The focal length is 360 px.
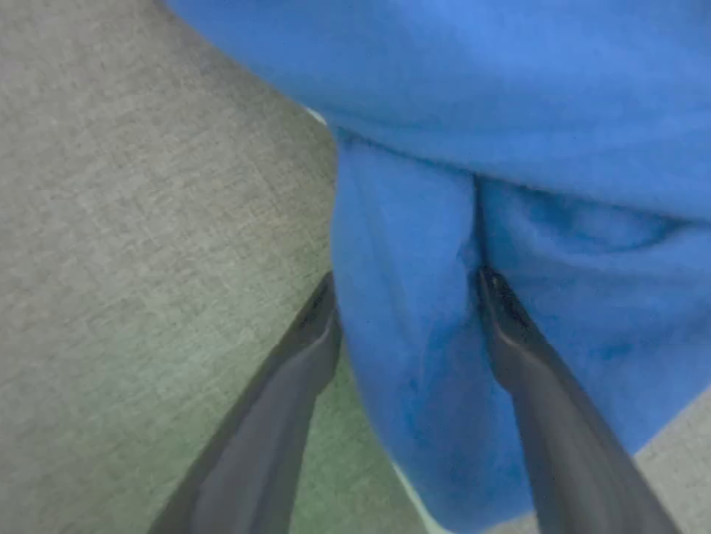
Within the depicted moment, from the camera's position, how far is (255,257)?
9.7 cm

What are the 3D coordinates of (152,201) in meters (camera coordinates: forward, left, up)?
(0.097, 0.052, 0.017)

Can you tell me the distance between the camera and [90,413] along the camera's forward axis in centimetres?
9.8

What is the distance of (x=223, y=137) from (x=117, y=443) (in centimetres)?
8.2

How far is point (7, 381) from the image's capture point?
98 mm

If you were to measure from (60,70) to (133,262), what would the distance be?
0.055 meters

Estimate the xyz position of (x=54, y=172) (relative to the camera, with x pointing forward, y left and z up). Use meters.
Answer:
(0.098, 0.077, 0.024)

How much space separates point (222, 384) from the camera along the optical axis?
0.318 ft

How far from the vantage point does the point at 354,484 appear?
0.097 metres

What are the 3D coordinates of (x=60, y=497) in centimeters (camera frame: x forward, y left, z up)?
(9.8, 7.5, -5.8)

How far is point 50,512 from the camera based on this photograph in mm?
98

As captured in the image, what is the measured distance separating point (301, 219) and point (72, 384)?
71mm

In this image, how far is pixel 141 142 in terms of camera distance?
3.85 inches

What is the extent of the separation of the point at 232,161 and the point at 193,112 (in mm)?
16

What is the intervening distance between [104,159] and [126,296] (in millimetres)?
36

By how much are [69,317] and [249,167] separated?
0.058 m

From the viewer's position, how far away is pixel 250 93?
0.319ft

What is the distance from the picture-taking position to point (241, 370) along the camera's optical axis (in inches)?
3.82
